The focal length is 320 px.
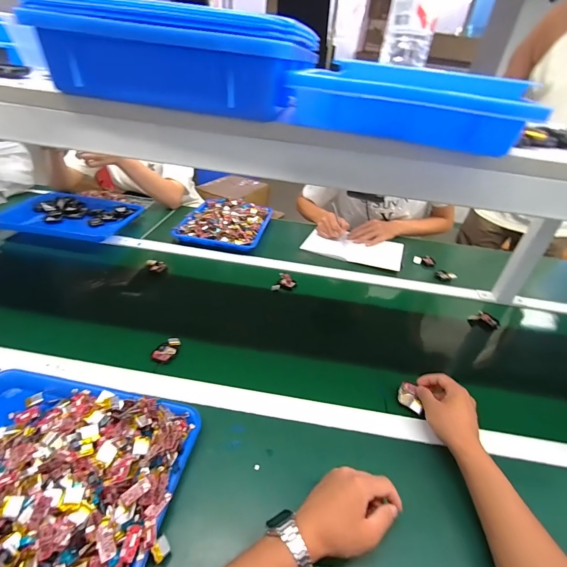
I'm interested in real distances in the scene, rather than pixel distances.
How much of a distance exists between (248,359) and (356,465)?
0.824 ft

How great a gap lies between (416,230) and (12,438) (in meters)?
1.093

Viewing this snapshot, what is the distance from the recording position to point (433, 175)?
335 millimetres

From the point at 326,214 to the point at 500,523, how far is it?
0.815 metres

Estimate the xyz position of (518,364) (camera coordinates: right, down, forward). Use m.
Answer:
(0.832, 0.289, 1.152)

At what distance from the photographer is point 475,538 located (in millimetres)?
387

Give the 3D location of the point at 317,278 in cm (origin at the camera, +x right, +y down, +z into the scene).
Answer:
(8.6, -1.2, 82.8)

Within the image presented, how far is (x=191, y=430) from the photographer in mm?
452

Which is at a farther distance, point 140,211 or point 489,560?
point 140,211

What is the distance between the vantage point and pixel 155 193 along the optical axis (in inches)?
39.94

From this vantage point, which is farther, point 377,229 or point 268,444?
point 377,229

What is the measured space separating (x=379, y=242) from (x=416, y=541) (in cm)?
78.4

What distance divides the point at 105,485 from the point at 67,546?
57 millimetres

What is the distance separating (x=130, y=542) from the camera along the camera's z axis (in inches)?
13.51

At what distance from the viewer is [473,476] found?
41.9cm

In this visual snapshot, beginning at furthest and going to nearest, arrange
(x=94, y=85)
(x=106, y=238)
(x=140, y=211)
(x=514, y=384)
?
(x=514, y=384) → (x=140, y=211) → (x=106, y=238) → (x=94, y=85)

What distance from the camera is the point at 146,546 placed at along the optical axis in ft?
1.130

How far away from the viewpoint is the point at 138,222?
992mm

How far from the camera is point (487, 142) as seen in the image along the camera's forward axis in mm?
287

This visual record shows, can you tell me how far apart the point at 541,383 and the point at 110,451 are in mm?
1290

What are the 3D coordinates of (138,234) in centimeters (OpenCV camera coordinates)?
(-42.1, -14.2, 94.3)

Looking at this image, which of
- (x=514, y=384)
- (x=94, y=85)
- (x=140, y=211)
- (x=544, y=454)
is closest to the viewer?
(x=94, y=85)
